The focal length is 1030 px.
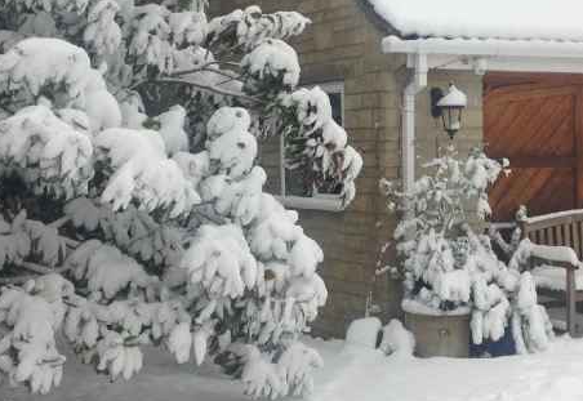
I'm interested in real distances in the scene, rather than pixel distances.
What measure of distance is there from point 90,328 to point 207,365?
2.92 m

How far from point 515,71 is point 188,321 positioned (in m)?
4.61

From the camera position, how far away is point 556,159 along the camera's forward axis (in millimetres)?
9928

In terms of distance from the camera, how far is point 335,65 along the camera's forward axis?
9474 millimetres

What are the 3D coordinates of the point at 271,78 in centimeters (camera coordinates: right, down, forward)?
(-13, -80, 669)

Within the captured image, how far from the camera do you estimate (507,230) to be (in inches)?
388

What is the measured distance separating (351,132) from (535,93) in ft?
6.27

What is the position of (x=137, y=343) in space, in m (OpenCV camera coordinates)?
(-0.92, 0.85, 6.27)

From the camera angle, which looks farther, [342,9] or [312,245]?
[342,9]

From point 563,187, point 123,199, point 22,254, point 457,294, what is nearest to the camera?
point 123,199

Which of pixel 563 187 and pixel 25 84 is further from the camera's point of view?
pixel 563 187

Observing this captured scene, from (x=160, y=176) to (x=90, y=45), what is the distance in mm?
1235

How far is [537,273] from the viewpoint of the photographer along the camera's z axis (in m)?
9.18

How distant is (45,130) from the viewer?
5.30 meters

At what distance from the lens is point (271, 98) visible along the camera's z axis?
6817mm

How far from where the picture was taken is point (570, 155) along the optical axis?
10.00 m

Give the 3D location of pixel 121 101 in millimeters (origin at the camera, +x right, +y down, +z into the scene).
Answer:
(-1109, -651, 6744)

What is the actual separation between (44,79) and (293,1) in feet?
16.3

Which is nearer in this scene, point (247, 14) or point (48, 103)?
point (48, 103)

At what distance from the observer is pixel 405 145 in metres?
8.70

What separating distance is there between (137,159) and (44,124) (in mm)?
537

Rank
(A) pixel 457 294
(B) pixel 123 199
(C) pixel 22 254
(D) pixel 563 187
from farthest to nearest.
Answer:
(D) pixel 563 187 → (A) pixel 457 294 → (C) pixel 22 254 → (B) pixel 123 199

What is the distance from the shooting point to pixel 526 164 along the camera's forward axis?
9.80 metres
